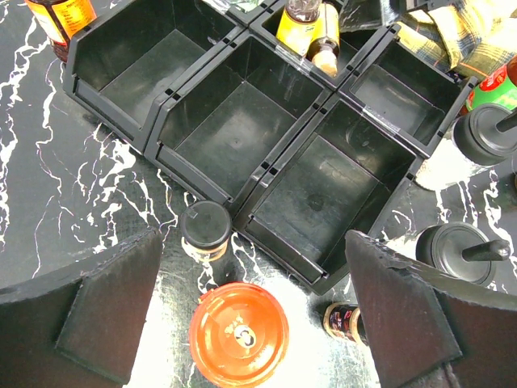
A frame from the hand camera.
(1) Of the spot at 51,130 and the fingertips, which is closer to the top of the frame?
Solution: the spot at 51,130
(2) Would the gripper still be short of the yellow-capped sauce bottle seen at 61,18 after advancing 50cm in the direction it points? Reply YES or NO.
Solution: NO
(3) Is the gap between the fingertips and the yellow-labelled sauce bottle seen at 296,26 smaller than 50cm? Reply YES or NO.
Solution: YES
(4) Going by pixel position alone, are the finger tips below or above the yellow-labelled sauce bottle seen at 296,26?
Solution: below
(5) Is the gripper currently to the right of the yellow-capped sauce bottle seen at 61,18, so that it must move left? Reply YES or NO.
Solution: YES
